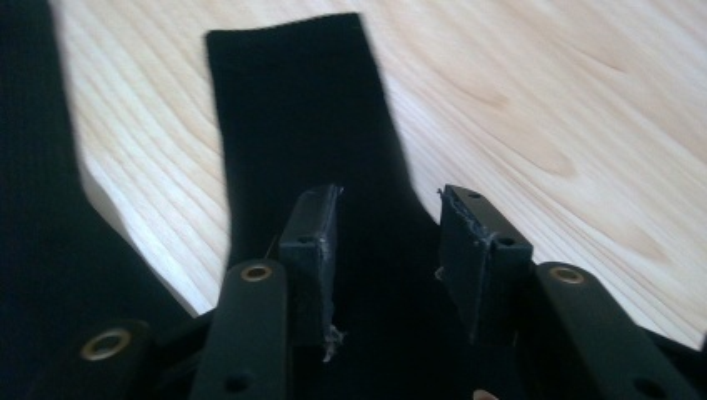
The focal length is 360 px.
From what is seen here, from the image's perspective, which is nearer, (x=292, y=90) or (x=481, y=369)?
(x=481, y=369)

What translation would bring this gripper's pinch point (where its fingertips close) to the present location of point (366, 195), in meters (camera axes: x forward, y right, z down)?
(0.027, -0.004, -0.008)

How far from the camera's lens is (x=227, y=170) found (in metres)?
0.146

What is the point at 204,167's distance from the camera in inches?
5.82

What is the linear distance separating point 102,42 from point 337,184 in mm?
125

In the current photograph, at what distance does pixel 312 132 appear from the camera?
0.148 metres

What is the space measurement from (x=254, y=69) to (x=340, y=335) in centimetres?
11.9

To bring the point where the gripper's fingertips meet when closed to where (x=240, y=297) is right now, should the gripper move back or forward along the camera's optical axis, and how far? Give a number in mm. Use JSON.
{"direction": "back", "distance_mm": 50}

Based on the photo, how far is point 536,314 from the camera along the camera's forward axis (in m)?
0.065

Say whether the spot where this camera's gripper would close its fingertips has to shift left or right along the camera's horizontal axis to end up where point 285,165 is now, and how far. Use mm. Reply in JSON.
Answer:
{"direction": "left", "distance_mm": 35}

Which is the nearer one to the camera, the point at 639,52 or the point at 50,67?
the point at 50,67

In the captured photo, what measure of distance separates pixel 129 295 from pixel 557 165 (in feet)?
0.596

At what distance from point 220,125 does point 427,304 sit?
0.359 ft

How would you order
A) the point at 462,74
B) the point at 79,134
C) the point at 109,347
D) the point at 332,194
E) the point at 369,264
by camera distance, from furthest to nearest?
the point at 462,74 > the point at 79,134 > the point at 369,264 > the point at 332,194 > the point at 109,347

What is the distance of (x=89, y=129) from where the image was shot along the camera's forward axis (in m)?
0.149

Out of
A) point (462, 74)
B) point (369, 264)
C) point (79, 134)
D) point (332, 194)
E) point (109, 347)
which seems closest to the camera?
point (109, 347)

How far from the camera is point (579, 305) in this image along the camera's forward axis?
0.060 m

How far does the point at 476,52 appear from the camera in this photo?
0.175 m

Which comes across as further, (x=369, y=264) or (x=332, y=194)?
(x=369, y=264)

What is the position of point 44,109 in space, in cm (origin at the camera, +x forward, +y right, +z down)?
(14.6, -12.5, -3.7)

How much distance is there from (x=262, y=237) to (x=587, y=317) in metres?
0.101

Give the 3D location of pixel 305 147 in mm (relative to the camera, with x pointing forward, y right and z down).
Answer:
(145, -19, -21)

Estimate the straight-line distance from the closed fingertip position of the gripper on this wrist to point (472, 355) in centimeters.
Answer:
5.1

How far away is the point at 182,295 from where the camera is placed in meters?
0.133

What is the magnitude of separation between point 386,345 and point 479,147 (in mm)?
95

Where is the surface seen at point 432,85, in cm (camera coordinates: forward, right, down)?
(16.7, 3.7, -5.3)

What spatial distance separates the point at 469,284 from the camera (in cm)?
8.0
